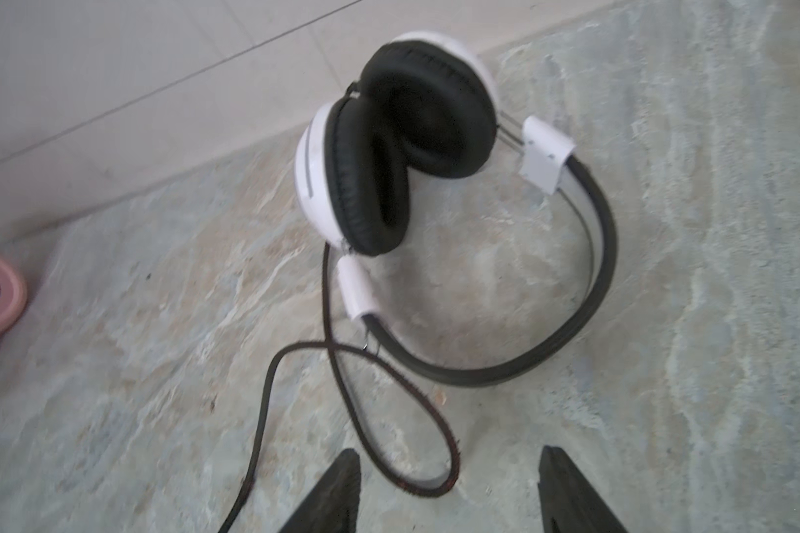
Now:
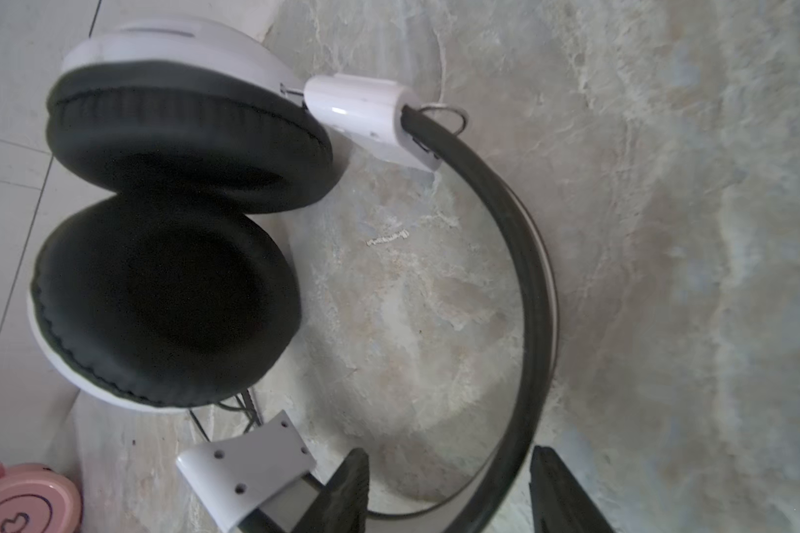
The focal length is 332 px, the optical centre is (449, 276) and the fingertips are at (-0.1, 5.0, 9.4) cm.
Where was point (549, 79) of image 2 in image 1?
[628, 186]
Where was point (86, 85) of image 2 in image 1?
[432, 52]
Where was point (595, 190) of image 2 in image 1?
[635, 244]
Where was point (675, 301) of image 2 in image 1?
[661, 308]
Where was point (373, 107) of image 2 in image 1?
[560, 143]
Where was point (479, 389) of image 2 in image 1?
[531, 320]
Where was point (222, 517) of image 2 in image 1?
[354, 306]
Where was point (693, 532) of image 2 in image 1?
[638, 420]
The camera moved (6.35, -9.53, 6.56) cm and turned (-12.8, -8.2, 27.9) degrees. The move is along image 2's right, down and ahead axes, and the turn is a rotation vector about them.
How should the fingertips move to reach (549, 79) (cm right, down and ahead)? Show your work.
Match in image 1: (628, 186)
Lens distortion: small
Without the rotation = (628, 186) rotated by (12.8, 8.2, -27.9) degrees = (622, -17)
Shift in y = -17 - 79 = -96 px
Pixels from centre = -17 - 276 = -293 px
Depth = (focal length * move down - pixels from centre * move ahead) / shift = (332 * (-9.53) - (-293) * 6.56) / (-96) = (-3163.96 - (-1922.08)) / (-96) = -1241.88 / (-96) = 12.9 cm
Right of the camera ~ 3.9 cm
Down from the camera ~ -7.2 cm
From the fingertips = (right, down, depth) - fingertips = (3.9, -7.2, 12.9) - (-0.1, 5.0, 9.4) = (4.0, -12.2, 3.5) cm
Between the fingers? no
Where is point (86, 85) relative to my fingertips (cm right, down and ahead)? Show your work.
Match in image 1: (432, 52)
Lens distortion: small
Without the rotation = (432, 52) rotated by (12.8, 8.2, -27.9) degrees = (339, -36)
Shift in x = 339 - 86 = 253 px
Pixels from centre = 339 - 449 = -110 px
Depth = (focal length * move right - pixels from centre * move ahead) / shift = (332 * 6.35 - (-110) * 6.56) / 253 = (2108.2 - (-721.6)) / 253 = 2829.8 / 253 = 11.2 cm
Right of the camera ~ -12.2 cm
Down from the camera ~ -6.1 cm
From the fingertips = (right, down, depth) - fingertips = (-12.2, -6.1, 11.2) - (-0.1, 5.0, 9.4) = (-12.1, -11.1, 1.8) cm
Between the fingers? no
